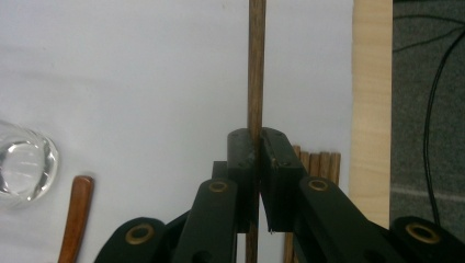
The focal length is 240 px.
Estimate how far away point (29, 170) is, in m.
0.200
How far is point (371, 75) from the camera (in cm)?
22.1
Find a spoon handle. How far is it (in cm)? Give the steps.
Pixel: (82, 182)
Opposite edges: (67, 218), (85, 221)
Size in the image = sqrt((85 - 67)^2 + (221 - 218)^2) = 18 px
Real size ≈ 1.5 cm
Depth = focal length * real size / size in the image = 240 * 1.5 / 18 = 20.0 cm
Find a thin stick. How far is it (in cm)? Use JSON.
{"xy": [257, 57], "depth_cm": 8.1}
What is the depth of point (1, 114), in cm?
21.7
